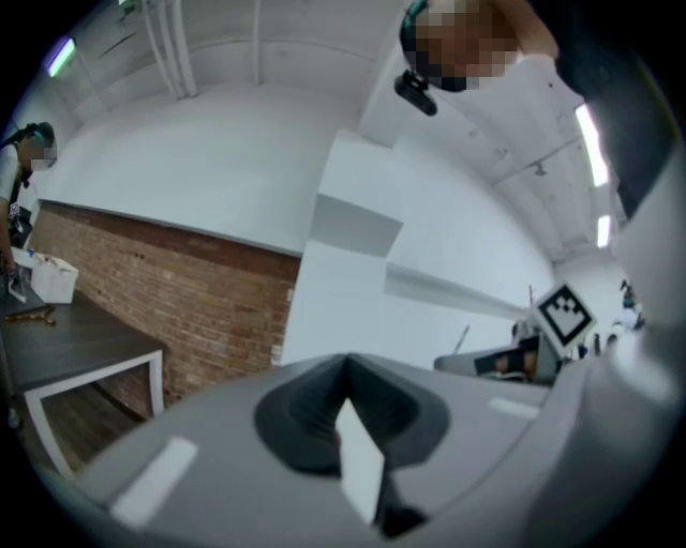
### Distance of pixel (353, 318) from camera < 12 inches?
nope

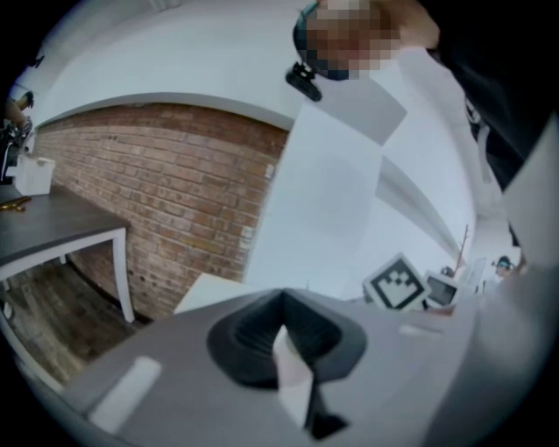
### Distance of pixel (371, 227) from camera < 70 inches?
yep

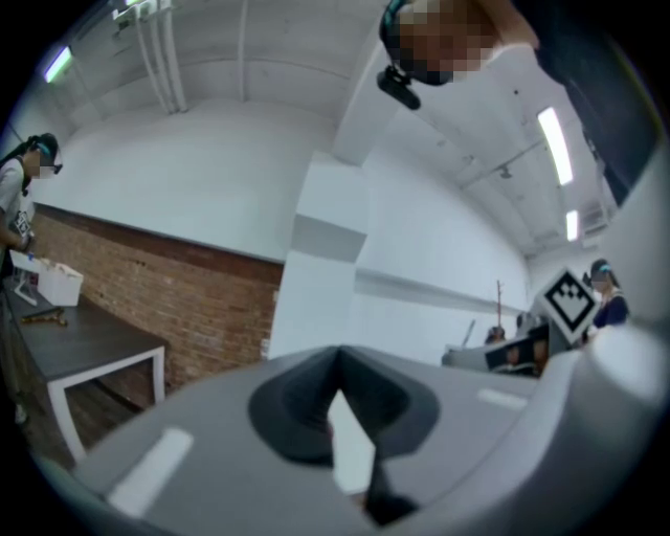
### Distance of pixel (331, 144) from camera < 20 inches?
nope

